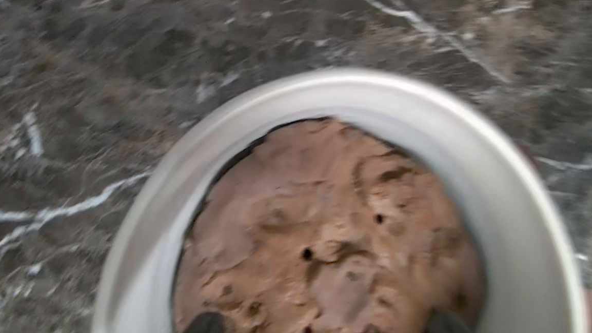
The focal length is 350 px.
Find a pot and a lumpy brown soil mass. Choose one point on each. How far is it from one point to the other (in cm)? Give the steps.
Pot: pixel (533, 331), depth ~ 17.0 cm
Lumpy brown soil mass: pixel (328, 250), depth ~ 20.2 cm
Gap in the image plane ~ 10.4 cm
Depth gap = 20.2 - 17.0 = 3.2 cm
Straight-line distance = sqrt(gap in the image plane**2 + depth gap**2) = sqrt(10.4**2 + 3.2**2) = 10.9 cm
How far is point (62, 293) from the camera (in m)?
0.285
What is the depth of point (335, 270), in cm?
19.9
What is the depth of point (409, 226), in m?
0.211
